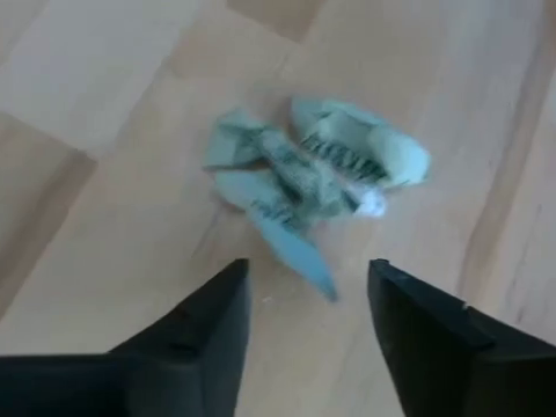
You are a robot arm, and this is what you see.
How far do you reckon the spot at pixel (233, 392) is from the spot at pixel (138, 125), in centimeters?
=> Roughly 8.3 cm.
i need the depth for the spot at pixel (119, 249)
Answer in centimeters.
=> Roughly 11.0 cm.
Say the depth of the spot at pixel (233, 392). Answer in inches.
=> Roughly 3.3 in.
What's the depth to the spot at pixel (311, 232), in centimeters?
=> Roughly 12.0 cm.
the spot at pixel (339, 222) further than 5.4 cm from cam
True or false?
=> True.
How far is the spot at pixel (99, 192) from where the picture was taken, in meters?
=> Roughly 0.113 m.
